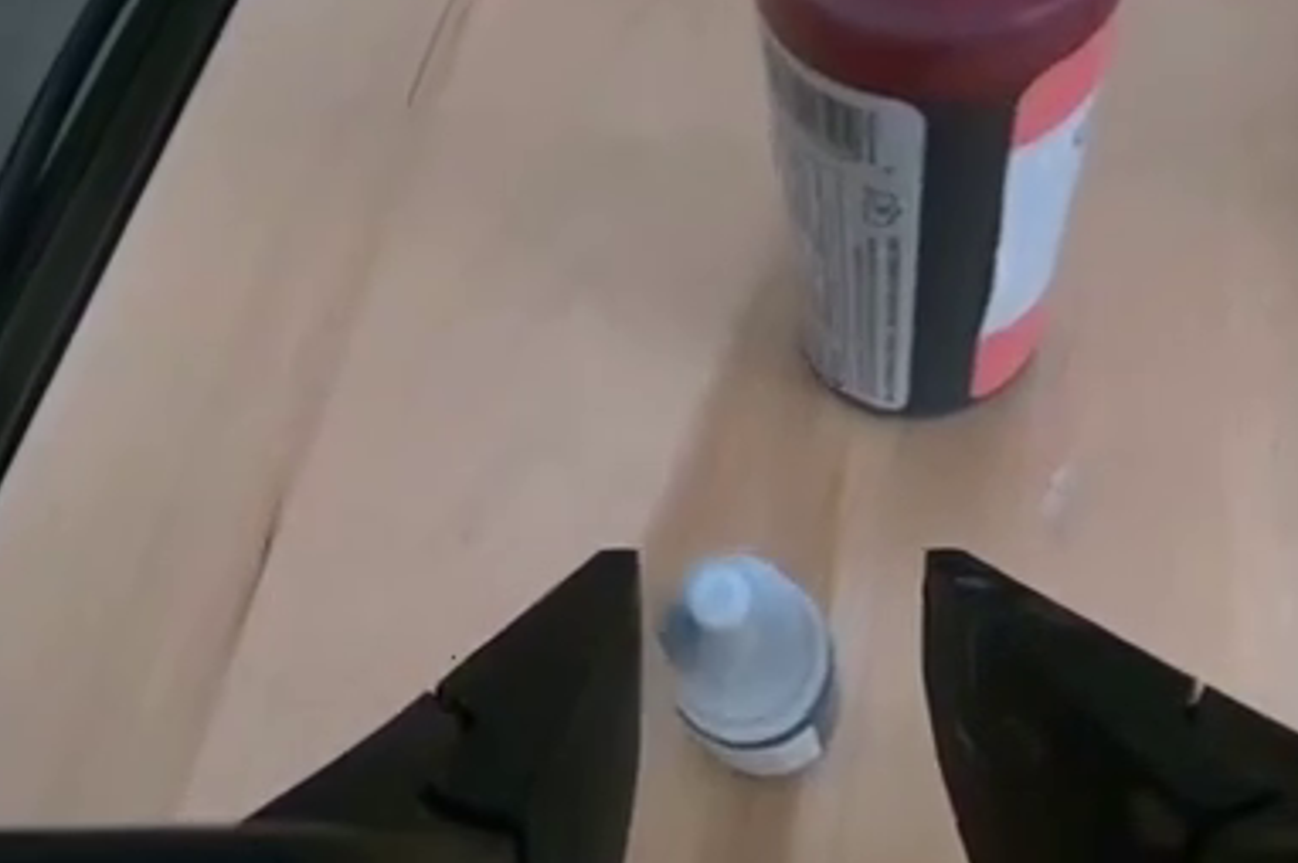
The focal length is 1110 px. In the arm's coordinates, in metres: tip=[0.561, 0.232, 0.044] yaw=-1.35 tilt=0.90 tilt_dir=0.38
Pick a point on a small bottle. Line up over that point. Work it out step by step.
Small bottle: pixel (749, 643)
Going straight down, the gripper lands at: (794, 591)
Gap right in the picture ≈ -0.003 m
Gap up in the picture ≈ -0.006 m
Picture right, in the arm's axes = (cos(yaw), sin(yaw)) = (cos(-1.35), sin(-1.35)) = (0.219, -0.976)
Picture up, in the arm's axes = (-sin(yaw), cos(yaw)) = (0.976, 0.219)
Move = gap right × picture right + gap up × picture up = -0.003 × (0.219, -0.976) + (-0.006) × (0.976, 0.219) = (-0.007, 0.002) m
Target = tip + move = (0.561, 0.232) + (-0.007, 0.002) = (0.554, 0.234) m
Distance to move = √((-0.007)² + 0.002²) = 0.007 m
Lined up to begin with (within 0.02 m)? 0.007 < 0.02, so yes
